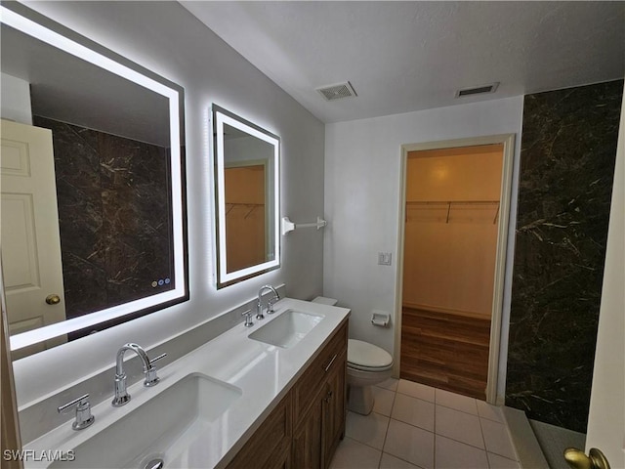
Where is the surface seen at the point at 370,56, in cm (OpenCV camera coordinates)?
(32, -99, 146)

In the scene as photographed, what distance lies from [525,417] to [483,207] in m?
2.50

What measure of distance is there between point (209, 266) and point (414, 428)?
1.86 meters

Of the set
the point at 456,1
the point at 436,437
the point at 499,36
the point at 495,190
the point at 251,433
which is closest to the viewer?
the point at 251,433

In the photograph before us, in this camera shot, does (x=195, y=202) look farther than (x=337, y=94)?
No

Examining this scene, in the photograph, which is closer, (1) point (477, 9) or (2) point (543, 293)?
(1) point (477, 9)

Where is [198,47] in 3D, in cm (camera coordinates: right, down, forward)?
(-53, -87, 122)

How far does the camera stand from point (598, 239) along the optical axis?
176cm

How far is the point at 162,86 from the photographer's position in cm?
107

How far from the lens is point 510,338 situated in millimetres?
2033

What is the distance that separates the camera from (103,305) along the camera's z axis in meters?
0.91

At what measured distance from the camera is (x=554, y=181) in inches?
72.7

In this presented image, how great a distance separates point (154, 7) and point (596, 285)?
9.63ft

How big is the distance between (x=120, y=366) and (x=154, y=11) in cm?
133

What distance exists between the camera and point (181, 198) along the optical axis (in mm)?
1151

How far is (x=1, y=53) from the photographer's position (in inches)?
26.9

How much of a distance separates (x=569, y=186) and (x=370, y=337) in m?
1.94

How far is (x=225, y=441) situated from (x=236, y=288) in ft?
2.68

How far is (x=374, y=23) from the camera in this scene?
4.01 feet

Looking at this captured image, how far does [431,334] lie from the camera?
3.24 meters

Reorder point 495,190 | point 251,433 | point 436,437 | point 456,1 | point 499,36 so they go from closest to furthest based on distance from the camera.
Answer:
1. point 251,433
2. point 456,1
3. point 499,36
4. point 436,437
5. point 495,190

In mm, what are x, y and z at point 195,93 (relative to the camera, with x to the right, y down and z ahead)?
(-543, -657, 1221)

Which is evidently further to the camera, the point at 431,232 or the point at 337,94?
the point at 431,232
